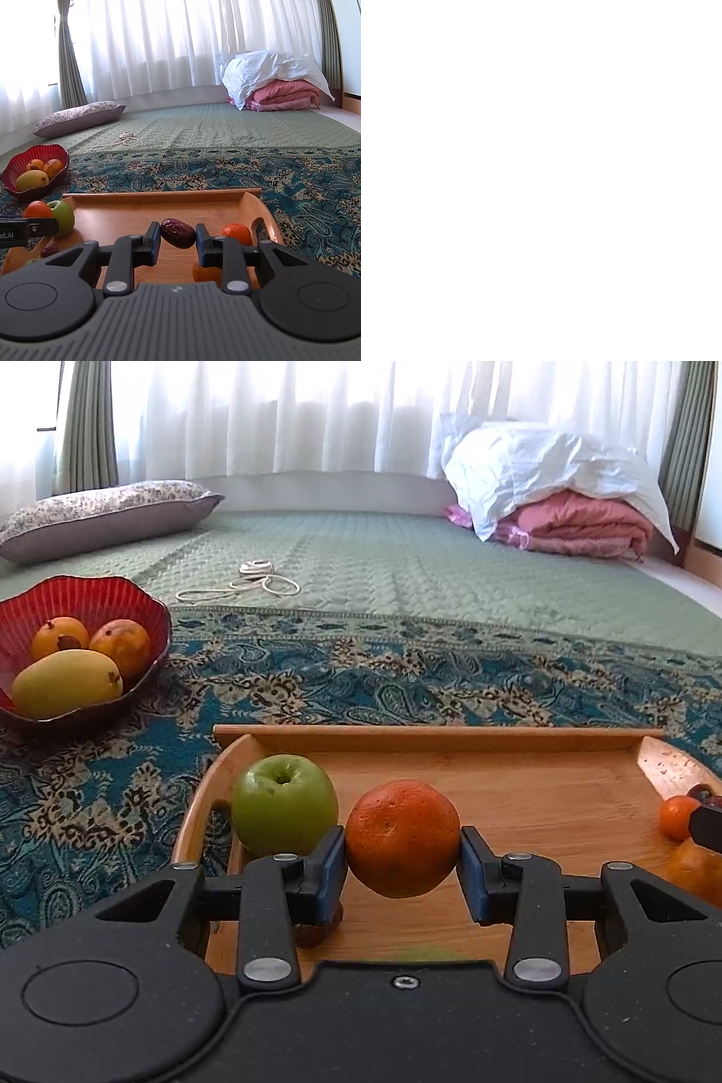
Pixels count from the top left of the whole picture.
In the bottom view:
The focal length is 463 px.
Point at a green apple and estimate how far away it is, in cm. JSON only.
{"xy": [283, 805], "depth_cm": 21.8}
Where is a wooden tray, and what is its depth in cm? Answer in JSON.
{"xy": [531, 768], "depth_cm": 34.1}
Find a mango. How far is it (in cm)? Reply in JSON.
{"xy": [65, 683], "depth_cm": 30.2}
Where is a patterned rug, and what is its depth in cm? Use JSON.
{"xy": [469, 688], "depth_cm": 45.2}
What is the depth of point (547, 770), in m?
0.341
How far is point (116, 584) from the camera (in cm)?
41.8
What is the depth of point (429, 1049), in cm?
4.6
